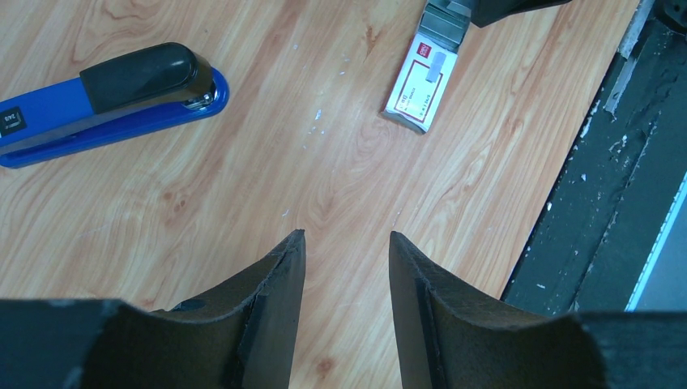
### Left or right of the claw is the blue stapler at <153, 89>?
Left

### What is the projected distance from the fingertips to the blue stapler at <153, 89> along the approach direction in inches?
Approximately 3.5in

